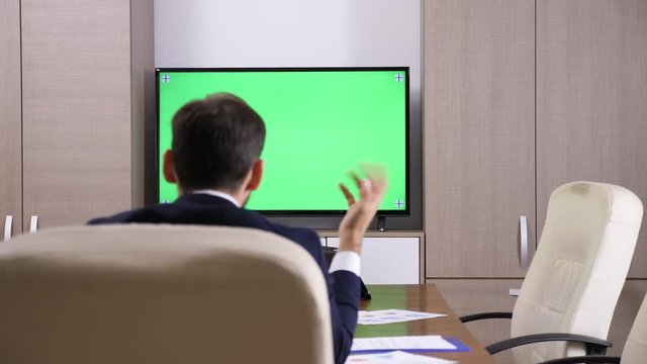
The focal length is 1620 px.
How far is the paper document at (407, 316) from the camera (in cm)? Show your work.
Endpoints: (357, 319), (445, 314)
Actual span ≈ 32.1 cm
Span in the image = sqrt((445 - 357)^2 + (319 - 314)^2) = 88 px
Distance = focal length * actual span / span in the image = 1620 * 32.1 / 88 = 590.9 cm
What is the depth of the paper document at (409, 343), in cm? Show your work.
Endpoints: (352, 344), (463, 344)
Actual span ≈ 35.6 cm
Span in the image = 463 - 352 = 111 px
Distance = focal length * actual span / span in the image = 1620 * 35.6 / 111 = 519.6 cm
